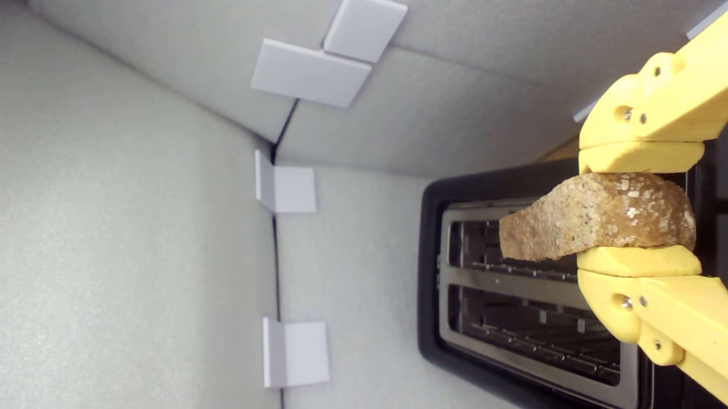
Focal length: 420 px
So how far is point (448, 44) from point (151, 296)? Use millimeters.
396 millimeters
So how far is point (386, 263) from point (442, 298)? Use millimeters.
139 millimeters
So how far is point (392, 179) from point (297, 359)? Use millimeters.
334 millimeters
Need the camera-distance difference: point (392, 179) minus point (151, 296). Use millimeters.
356 millimeters
